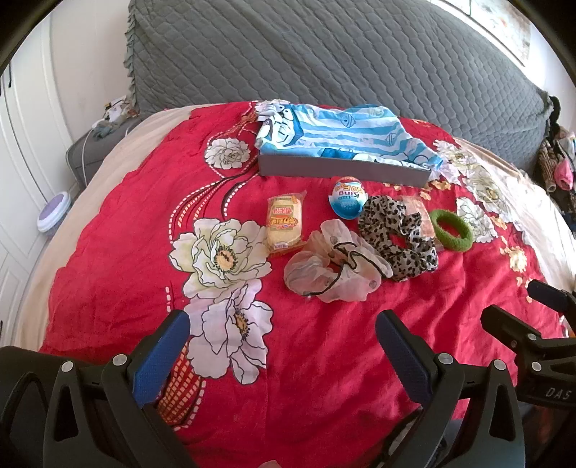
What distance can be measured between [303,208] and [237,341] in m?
0.189

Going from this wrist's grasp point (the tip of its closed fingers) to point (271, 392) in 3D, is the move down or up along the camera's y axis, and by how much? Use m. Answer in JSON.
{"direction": "down", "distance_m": 0.094}

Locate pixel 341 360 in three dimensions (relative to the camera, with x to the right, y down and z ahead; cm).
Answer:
(5.1, 10.2, 17.6)

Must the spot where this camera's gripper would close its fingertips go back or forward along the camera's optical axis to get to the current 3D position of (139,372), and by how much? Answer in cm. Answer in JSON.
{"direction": "back", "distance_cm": 7.3}

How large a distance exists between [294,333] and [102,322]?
8.09 inches

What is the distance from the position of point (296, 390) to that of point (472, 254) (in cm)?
30.2

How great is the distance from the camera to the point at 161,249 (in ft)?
0.752

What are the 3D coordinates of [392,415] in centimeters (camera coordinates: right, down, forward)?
(9.7, 15.2, 13.9)

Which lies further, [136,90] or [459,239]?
[136,90]

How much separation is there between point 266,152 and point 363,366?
0.983 feet

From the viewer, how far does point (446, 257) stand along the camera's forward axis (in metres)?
0.238

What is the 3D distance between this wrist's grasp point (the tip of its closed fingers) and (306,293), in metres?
0.066

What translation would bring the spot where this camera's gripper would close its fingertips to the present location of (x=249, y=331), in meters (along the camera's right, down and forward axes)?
(-0.031, 0.040, 0.056)

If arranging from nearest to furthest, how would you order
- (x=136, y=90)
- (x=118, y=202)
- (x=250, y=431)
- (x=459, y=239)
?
(x=250, y=431)
(x=459, y=239)
(x=118, y=202)
(x=136, y=90)

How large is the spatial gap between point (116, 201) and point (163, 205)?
9.7 cm

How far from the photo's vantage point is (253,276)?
0.237m

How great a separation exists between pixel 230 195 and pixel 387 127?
1.309 ft

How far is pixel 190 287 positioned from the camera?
0.217 metres

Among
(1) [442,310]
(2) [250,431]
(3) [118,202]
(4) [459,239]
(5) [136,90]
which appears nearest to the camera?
(2) [250,431]

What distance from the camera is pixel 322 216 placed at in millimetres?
288

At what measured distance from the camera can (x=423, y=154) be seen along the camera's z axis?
320 millimetres

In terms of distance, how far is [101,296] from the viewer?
0.598ft

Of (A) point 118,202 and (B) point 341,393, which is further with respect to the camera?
(A) point 118,202

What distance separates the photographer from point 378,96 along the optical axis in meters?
0.582

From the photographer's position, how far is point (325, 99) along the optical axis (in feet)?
1.994

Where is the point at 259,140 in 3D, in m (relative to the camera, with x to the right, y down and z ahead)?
(-0.038, -0.161, 0.312)

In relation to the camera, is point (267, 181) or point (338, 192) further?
point (267, 181)
